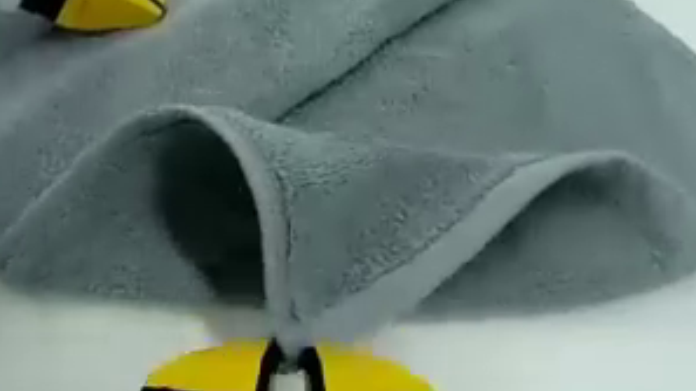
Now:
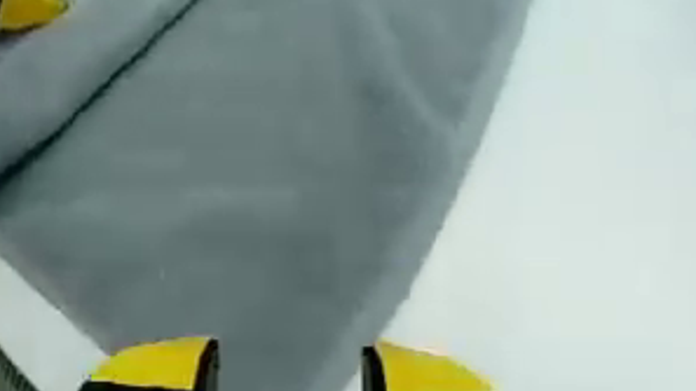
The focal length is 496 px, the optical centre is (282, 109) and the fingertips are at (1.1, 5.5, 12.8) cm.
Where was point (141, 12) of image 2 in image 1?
[267, 67]
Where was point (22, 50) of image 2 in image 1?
[88, 64]
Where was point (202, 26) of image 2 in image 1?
[359, 105]
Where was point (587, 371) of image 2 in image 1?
out of view
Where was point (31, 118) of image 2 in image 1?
[78, 169]
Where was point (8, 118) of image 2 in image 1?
[45, 158]
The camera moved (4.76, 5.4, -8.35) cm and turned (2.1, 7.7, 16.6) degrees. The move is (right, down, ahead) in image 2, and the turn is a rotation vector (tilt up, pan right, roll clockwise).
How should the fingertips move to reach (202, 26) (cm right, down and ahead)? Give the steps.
Same point in image 1: (359, 105)
Lens distortion: small
Without the rotation = (359, 105) rotated by (-2.1, -7.7, -16.6) degrees = (291, 111)
Shift in x = 291 - 202 = 89 px
Pixels from centre = 291 - 282 = 9 px
Depth = (focal length · move right - pixels from centre · move ahead) / shift = (496 · 4.76 - 9 · (-8.35)) / 89 = (2360.96 - (-75.15)) / 89 = 2436.11 / 89 = 27.4 cm
Right of the camera = (x - centre x) · depth / focal length = (202 - 282) · 27.4 / 496 = -4.4 cm
Down from the camera = (y - centre y) · depth / focal length = (26 - 109) · 27.4 / 496 = -4.6 cm
Offset = (right, down, depth) - fingertips = (-4.4, -4.6, 27.4) - (1.1, 5.5, 12.8) = (-5.5, -10.1, 14.6) cm
Between the fingers? no
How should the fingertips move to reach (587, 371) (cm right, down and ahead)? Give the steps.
Same point in image 1: out of view, so can't triangulate
Depth by eye ≈ 14.9 cm
Right of the camera ≈ 12.1 cm
Down from the camera ≈ 10.4 cm
Offset = (right, down, depth) - fingertips = (12.1, 10.4, 14.9) - (1.1, 5.5, 12.8) = (11.0, 4.9, 2.1) cm
Between the fingers? no
